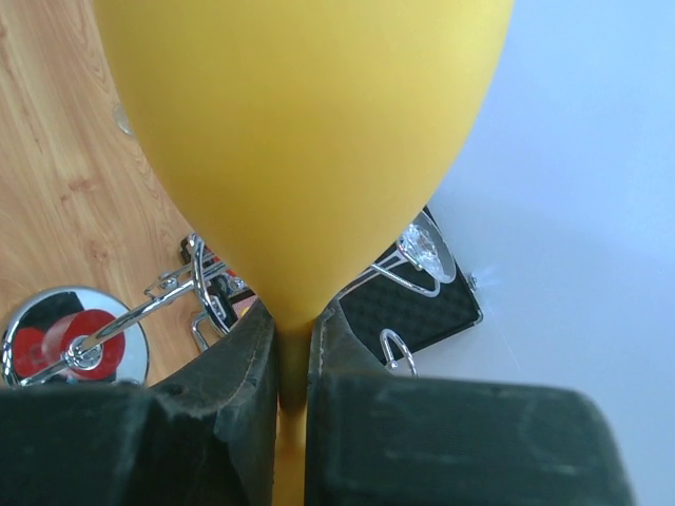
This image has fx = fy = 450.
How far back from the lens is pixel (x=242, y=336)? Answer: 10.2cm
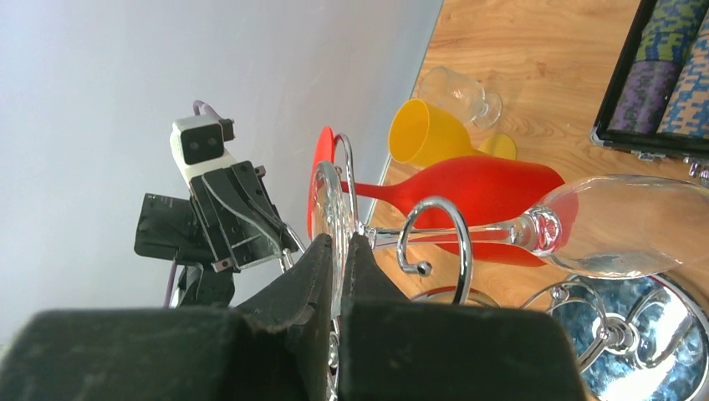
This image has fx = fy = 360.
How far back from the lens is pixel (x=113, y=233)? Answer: 71.2cm
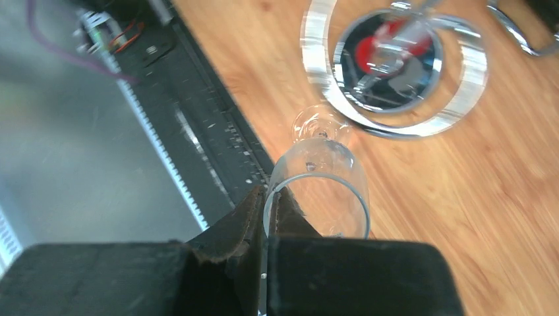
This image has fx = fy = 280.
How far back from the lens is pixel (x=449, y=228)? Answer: 39.1cm
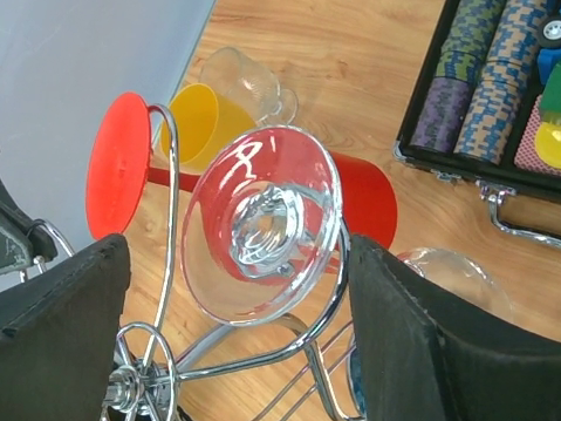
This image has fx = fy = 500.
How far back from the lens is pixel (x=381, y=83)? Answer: 55.8cm
